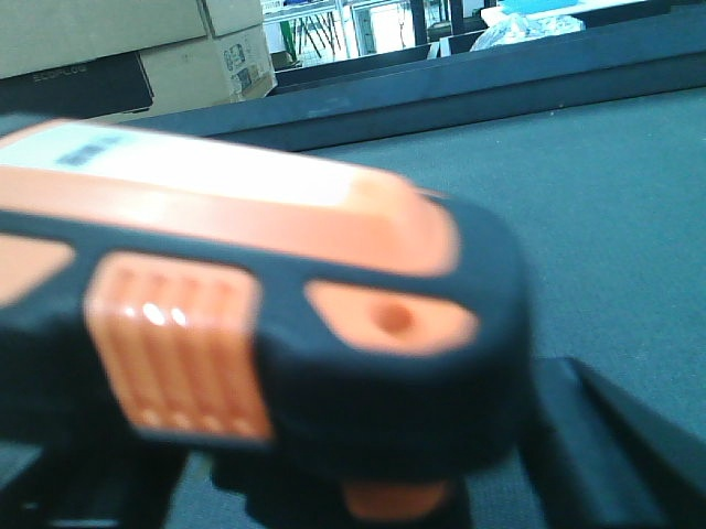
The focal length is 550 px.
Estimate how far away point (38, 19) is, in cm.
73.8
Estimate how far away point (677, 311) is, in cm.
31.0
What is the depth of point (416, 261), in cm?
7.5
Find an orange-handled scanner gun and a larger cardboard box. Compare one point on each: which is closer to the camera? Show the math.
Orange-handled scanner gun: at (232, 302), depth: about 6.6 cm
Larger cardboard box: at (45, 33), depth: about 74.7 cm
Depths: 6.6 < 74.7
Closer to the camera: orange-handled scanner gun
